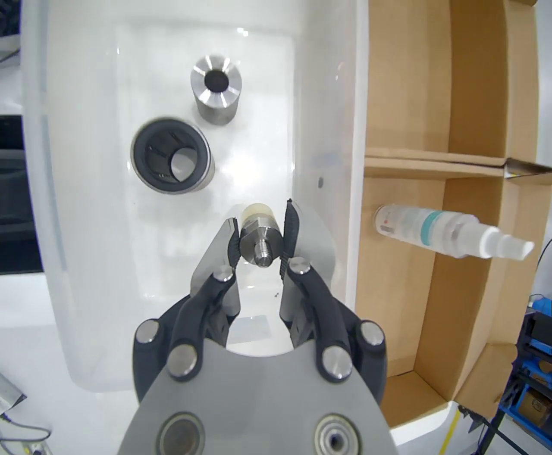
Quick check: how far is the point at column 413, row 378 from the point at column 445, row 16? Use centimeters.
52.2
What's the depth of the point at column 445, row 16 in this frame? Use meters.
0.231
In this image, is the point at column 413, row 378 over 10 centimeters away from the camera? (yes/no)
yes
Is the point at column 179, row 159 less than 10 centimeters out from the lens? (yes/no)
no
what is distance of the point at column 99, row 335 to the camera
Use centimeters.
21.3
